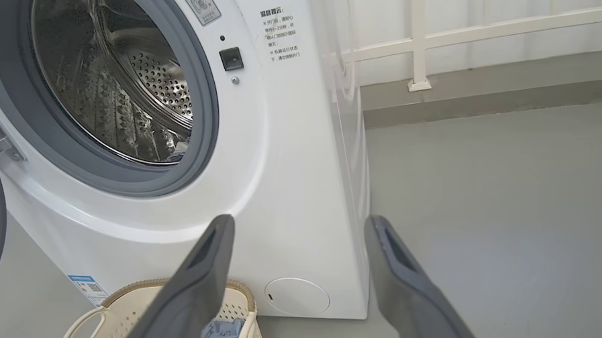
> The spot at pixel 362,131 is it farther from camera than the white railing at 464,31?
No
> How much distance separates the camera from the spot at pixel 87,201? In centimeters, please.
50.6 centimeters
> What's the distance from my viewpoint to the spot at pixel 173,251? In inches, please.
20.2 inches
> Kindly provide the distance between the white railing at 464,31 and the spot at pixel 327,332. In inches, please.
37.2 inches
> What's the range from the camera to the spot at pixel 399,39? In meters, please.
1.075 meters
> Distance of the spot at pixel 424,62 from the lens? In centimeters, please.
106.2 centimeters
